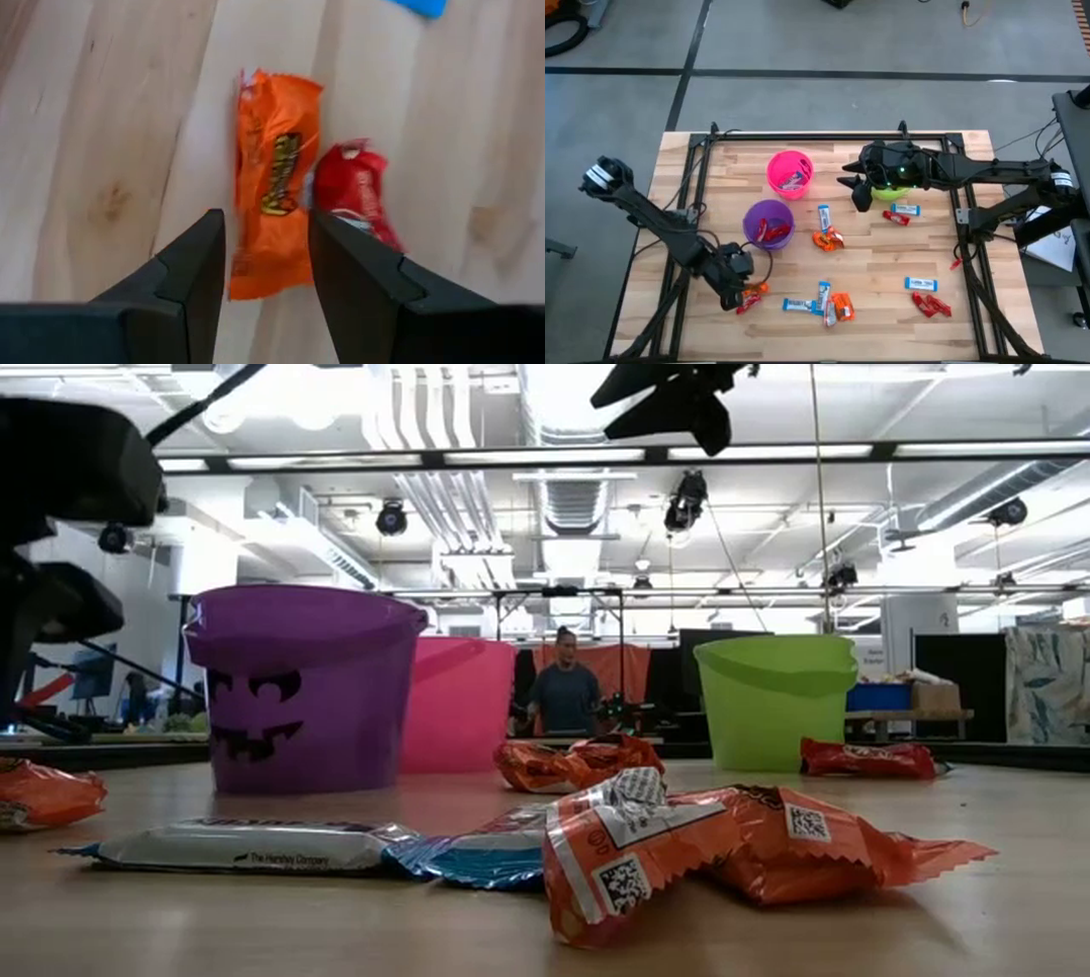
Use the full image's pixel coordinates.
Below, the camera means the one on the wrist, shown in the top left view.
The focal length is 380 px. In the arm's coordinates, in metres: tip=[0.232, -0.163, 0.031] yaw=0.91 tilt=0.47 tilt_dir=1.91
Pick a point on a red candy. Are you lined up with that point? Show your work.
Red candy: pixel (352, 185)
Spot straight below the gripper: (252, 218)
Offset right in the image ≈ 0.038 m
Offset up in the image ≈ 0.010 m
Image right, in the arm's axes = (cos(yaw), sin(yaw)) = (cos(0.91), sin(0.91)) = (0.614, 0.790)
Image up, in the arm's axes = (-sin(yaw), cos(yaw)) = (-0.790, 0.614)
Move = offset right × image right + offset up × image up = 0.038 × (0.614, 0.790) + 0.010 × (-0.790, 0.614) = (0.015, 0.036) m
New position = tip + move = (0.232, -0.163) + (0.015, 0.036) = (0.247, -0.127) m
Length of the move = √(0.015² + 0.036²) = 0.039 m
Lined up (within 0.02 m)? 0.039 ≥ 0.02, so no
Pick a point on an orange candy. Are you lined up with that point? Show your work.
Orange candy: pixel (275, 202)
Spot straight below the gripper: (252, 218)
Offset right in the image ≈ 0.009 m
Offset up in the image ≈ 0.005 m
Image right, in the arm's axes = (cos(yaw), sin(yaw)) = (cos(0.91), sin(0.91)) = (0.614, 0.790)
Image up, in the arm's axes = (-sin(yaw), cos(yaw)) = (-0.790, 0.614)
Move = offset right × image right + offset up × image up = 0.009 × (0.614, 0.790) + 0.005 × (-0.790, 0.614) = (0.002, 0.010) m
New position = tip + move = (0.232, -0.163) + (0.002, 0.010) = (0.234, -0.153) m
Length of the move = √(0.002² + 0.010²) = 0.010 m
Lined up (within 0.02 m)? 0.010 < 0.02, so yes
